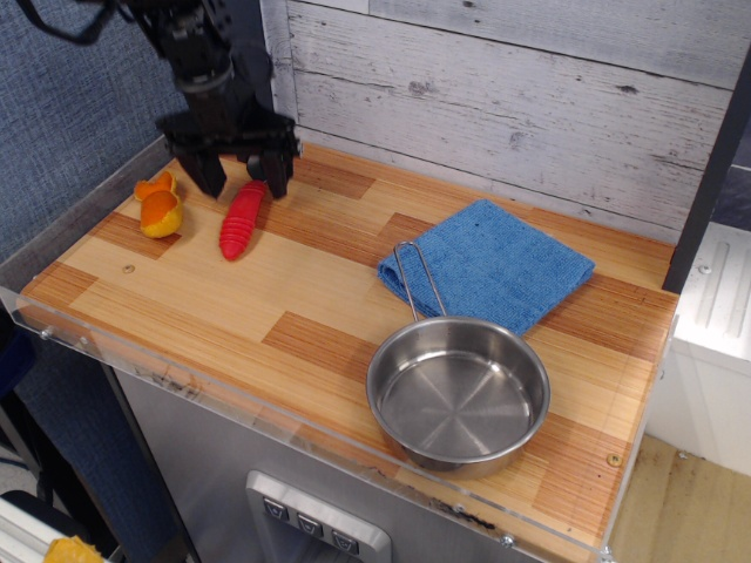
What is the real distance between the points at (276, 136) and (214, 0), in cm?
10.0
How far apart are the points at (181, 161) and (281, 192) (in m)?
0.07
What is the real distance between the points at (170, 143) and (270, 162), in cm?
7.9
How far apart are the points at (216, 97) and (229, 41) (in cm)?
3.6
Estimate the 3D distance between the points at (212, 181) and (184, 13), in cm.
13.6
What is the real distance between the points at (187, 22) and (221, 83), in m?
0.04
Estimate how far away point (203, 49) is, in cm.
43.4
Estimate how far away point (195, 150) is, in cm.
51.0
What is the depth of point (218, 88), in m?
0.45
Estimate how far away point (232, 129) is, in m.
0.48
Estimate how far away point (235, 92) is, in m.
0.48
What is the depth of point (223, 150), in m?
0.51
